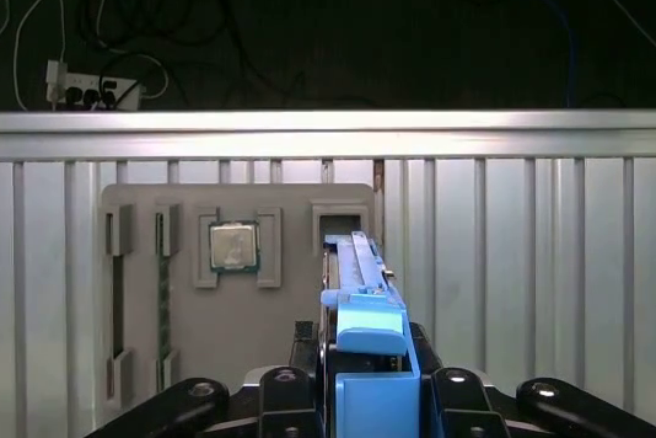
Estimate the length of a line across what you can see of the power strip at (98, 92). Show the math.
Real span ≈ 22.6 cm
Endpoints: (45, 80), (140, 102)
Span in the image = sqrt((140 - 45)^2 + (102 - 80)^2) = 98 px
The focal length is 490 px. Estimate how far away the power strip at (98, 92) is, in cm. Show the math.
Distance = focal length * real span / span in the image = 490 * 22.6 / 98 = 113.0 cm
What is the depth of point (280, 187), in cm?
36.9
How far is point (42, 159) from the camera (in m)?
0.374
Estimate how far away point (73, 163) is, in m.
0.376
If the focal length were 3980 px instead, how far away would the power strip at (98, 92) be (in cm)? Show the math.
Distance = focal length * real span / span in the image = 3980 * 22.6 / 98 = 917.8 cm
